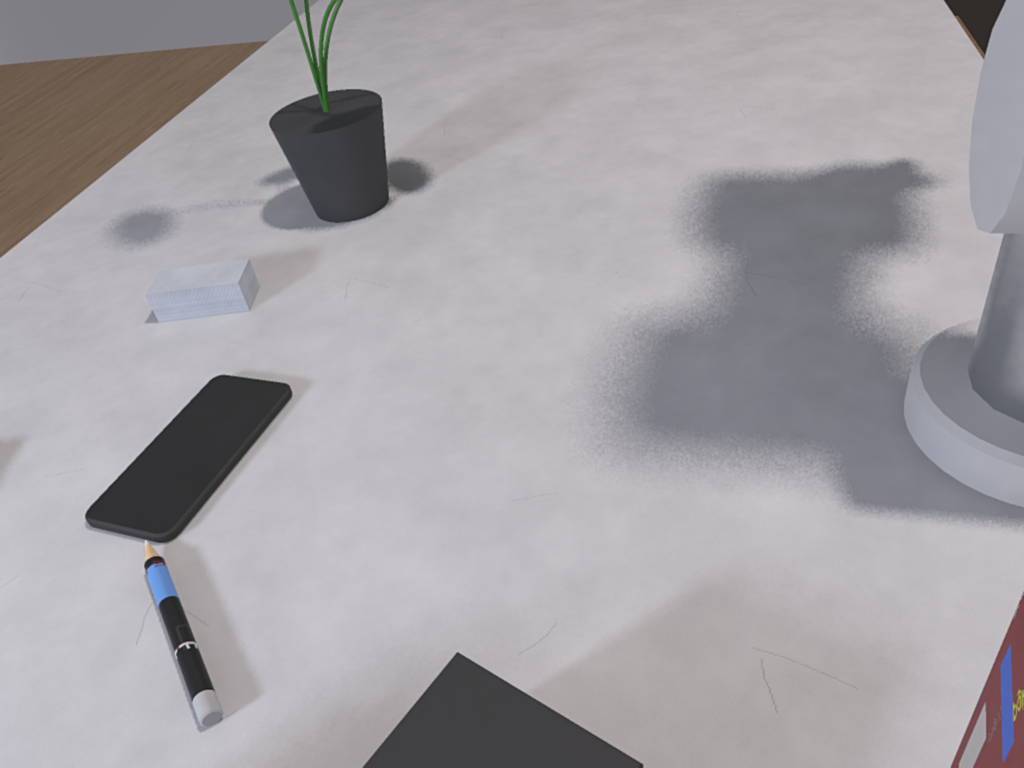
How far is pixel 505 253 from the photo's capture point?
0.715 metres

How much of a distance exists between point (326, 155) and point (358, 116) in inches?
1.82

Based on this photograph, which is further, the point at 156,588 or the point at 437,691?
the point at 156,588

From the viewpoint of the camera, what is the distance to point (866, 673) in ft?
1.237

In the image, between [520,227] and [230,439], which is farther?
[520,227]

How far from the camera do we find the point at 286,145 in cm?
75.3

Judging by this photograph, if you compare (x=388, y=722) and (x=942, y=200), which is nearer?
(x=388, y=722)

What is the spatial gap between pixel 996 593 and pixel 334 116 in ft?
2.101

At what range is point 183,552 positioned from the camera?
1.624ft

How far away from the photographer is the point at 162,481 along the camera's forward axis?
53.5 cm

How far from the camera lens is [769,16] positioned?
3.611 ft

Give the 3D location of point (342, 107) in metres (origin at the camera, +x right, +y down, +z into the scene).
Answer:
(-0.160, -0.261, 0.773)

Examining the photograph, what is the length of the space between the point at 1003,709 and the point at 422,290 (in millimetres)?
549

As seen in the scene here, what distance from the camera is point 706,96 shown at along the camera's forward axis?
92.1cm

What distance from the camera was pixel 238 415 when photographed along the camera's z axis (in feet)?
1.895

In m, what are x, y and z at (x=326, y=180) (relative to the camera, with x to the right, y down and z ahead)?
(-0.174, -0.191, 0.768)

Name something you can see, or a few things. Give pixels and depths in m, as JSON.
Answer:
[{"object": "block", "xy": [203, 291], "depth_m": 0.687}, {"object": "phone", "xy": [188, 459], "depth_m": 0.548}]

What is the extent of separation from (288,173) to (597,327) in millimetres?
479
